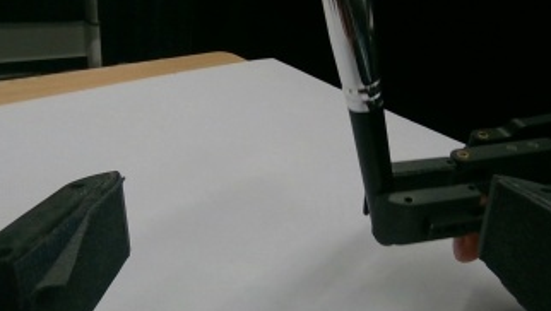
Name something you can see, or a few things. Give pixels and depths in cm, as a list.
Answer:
- brush handle (361, 93): 12.3 cm

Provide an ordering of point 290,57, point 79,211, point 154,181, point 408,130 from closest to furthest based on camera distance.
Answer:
1. point 79,211
2. point 154,181
3. point 408,130
4. point 290,57

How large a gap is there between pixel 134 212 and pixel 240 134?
152mm

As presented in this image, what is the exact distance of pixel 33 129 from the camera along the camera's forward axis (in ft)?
1.014

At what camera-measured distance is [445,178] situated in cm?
16.7

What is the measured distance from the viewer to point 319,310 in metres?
0.213

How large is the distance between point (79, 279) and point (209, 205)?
20.6 cm

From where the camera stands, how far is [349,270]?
9.65 inches

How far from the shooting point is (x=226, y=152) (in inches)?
13.34

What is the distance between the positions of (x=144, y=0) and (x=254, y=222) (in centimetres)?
217.0

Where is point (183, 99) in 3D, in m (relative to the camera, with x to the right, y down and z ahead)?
(-0.102, -0.062, 0.415)

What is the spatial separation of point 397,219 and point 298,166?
0.199 m

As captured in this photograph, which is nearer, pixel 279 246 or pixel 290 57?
pixel 279 246

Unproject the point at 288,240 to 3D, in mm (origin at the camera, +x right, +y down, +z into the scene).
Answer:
(9, 59, 258)

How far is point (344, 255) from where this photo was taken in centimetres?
25.6

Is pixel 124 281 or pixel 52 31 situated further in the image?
pixel 52 31

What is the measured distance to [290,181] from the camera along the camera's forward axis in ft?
1.050

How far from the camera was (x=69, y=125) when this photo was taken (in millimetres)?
325
